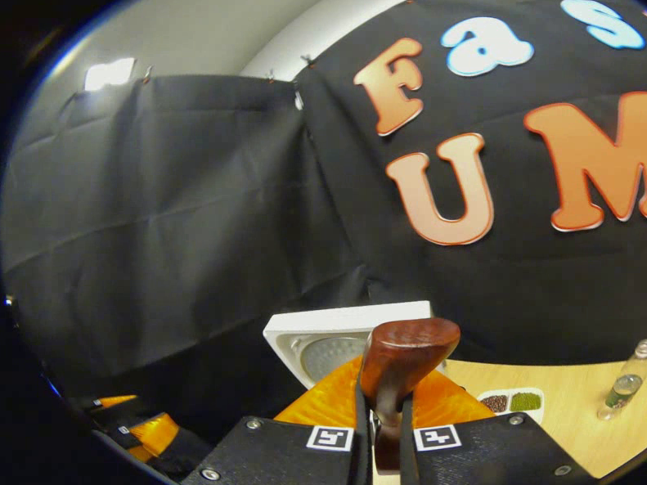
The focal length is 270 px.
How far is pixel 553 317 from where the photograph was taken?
1.464ft

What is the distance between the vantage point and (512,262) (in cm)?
51.7

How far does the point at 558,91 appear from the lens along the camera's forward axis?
29.8 cm

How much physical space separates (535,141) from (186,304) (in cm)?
110.7

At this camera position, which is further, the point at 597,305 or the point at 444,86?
the point at 444,86

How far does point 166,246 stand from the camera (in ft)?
2.524

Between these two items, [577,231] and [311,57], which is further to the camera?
[311,57]

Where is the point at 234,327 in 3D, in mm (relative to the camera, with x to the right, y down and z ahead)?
(-335, 341, 875)

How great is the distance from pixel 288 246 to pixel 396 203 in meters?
0.425

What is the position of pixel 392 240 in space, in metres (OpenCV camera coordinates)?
(0.223, -0.009, 0.839)

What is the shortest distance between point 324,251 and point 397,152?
49.6 centimetres

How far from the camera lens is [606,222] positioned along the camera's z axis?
11.86 inches

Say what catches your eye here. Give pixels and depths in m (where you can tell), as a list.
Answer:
- tray [512, 403]: 0.357 m
- table [568, 431]
- cooker lid [320, 339]: 0.306 m

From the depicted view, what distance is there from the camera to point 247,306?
893mm

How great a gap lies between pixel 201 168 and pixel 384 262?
0.777 metres

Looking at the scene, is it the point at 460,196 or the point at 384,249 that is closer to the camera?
the point at 460,196

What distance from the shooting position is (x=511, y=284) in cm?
53.0

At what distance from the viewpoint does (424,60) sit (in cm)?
52.7
